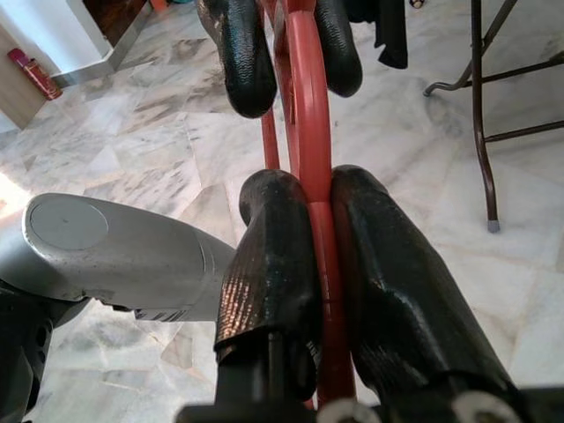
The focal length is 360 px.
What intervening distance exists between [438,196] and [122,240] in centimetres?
83.4

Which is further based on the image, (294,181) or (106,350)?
(106,350)

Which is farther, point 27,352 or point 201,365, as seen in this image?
point 201,365

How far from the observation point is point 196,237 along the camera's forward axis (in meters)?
0.308

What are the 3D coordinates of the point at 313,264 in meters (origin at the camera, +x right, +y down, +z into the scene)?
(0.005, 0.010, 0.064)

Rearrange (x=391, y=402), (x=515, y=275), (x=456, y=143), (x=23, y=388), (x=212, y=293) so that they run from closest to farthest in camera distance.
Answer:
(x=391, y=402) < (x=23, y=388) < (x=212, y=293) < (x=515, y=275) < (x=456, y=143)

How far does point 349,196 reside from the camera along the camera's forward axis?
0.076 metres

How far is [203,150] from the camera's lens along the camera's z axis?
4.261 feet

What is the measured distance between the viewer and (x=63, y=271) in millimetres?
230

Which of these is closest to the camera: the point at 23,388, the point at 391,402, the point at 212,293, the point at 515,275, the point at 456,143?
the point at 391,402

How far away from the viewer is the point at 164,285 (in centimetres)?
27.6

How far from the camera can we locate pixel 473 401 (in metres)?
0.060

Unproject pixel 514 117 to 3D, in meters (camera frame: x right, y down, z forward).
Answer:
(0.617, -0.246, 0.954)

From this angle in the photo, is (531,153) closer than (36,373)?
No

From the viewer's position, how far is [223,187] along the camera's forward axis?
1.123 m

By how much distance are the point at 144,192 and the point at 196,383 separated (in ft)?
2.187

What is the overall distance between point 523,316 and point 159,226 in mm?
824

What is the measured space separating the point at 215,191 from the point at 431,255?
1086 millimetres

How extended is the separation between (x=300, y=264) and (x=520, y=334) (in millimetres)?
898

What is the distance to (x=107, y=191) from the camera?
1.311m

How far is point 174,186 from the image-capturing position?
1.204 m

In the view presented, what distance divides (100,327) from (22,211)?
868mm

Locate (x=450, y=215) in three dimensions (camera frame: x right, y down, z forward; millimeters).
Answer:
(414, 15, 884)
